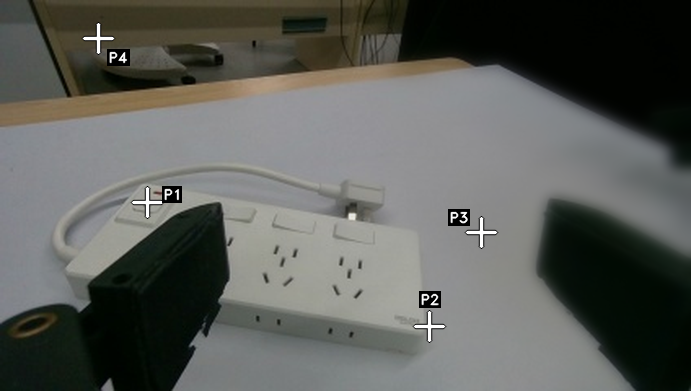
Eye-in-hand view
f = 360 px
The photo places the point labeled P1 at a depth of 0.249 meters.
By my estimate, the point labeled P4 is 1.196 meters from the camera.
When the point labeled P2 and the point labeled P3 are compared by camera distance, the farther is the point labeled P3.
